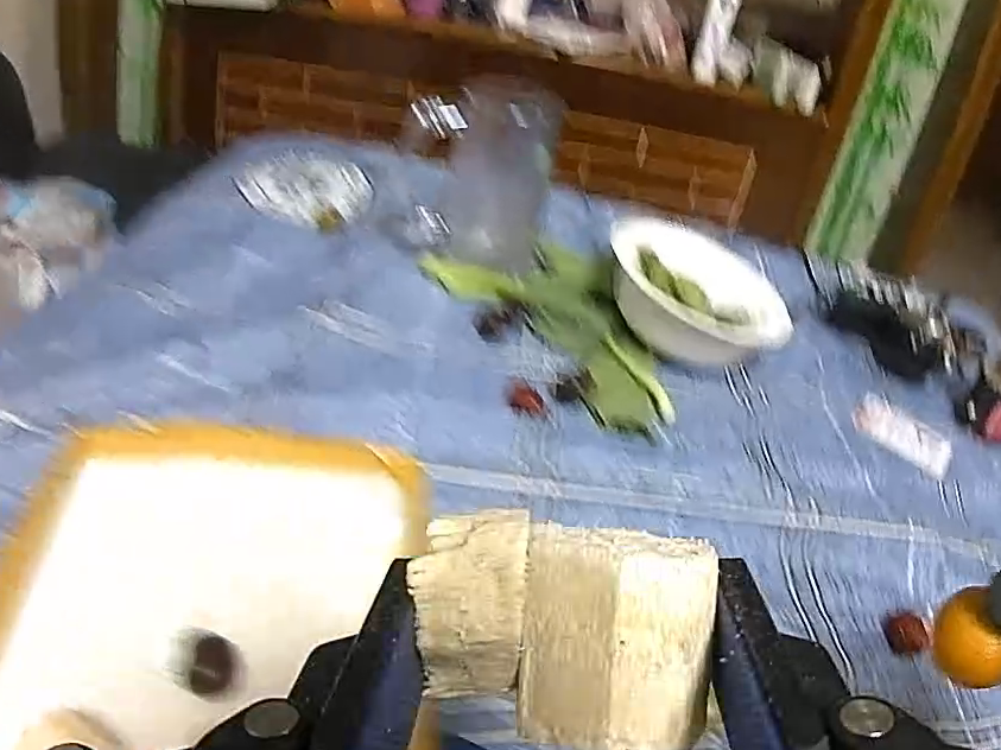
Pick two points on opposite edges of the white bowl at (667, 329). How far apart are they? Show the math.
Actual span ~ 13.5 cm
Edge pixels: (614, 253), (772, 349)
Span in pixels = sqrt((772 - 614)**2 + (349 - 253)**2) = 185 px
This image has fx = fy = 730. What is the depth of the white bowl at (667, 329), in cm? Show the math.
Distance = focal length * actual span / span in pixels = 730 * 13.5 / 185 = 53.3 cm
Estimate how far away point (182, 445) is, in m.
0.328
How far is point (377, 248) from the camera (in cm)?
58.5
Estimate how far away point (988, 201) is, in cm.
423.5
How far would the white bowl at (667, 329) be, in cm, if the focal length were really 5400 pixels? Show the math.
Distance = focal length * actual span / span in pixels = 5400 * 13.5 / 185 = 394.1 cm
